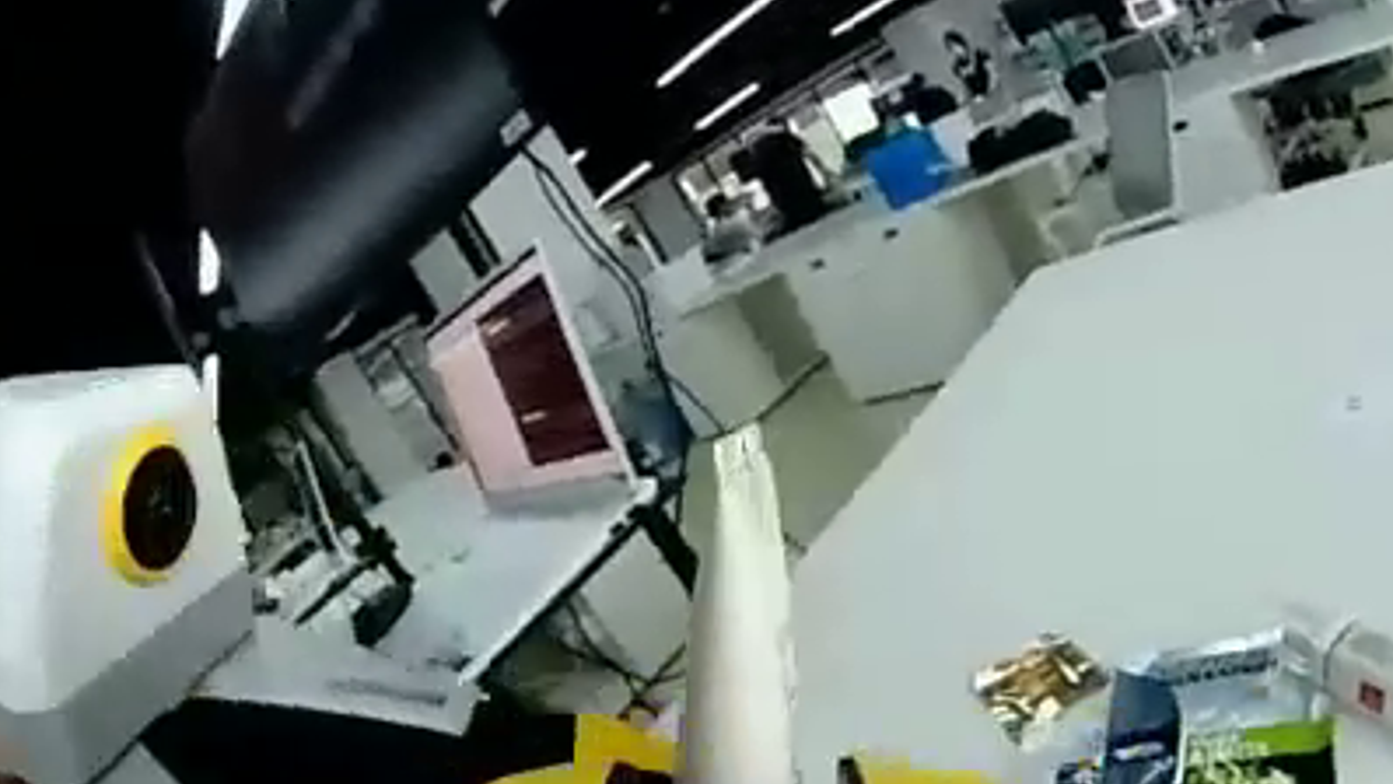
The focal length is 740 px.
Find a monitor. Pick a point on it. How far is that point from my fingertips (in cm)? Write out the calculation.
Where the fingertips would meet: at (794, 737), depth ~ 12.8 cm
Monitor: at (526, 414), depth ~ 74.9 cm
Forward = object depth - fingertip depth = 74.9 - 12.8 = 62.1 cm
Right of the fingertips ~ -22.5 cm
Down from the fingertips ~ -7.8 cm
Straight-line distance = sqrt(forward**2 + right**2 + down**2) = sqrt(62.1**2 + (-22.5)**2 + (-7.8)**2) = 66.5 cm
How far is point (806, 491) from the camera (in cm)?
280.8
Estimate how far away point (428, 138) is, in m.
0.52
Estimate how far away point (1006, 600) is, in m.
0.47
